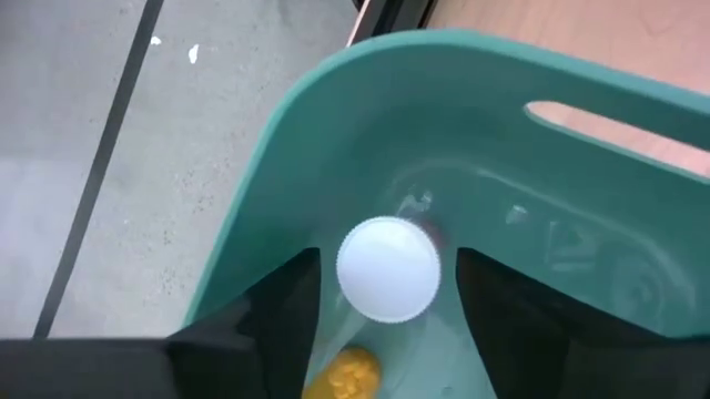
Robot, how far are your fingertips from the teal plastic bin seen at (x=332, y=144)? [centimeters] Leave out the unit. 4.1
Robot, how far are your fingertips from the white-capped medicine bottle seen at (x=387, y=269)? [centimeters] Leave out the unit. 2.6
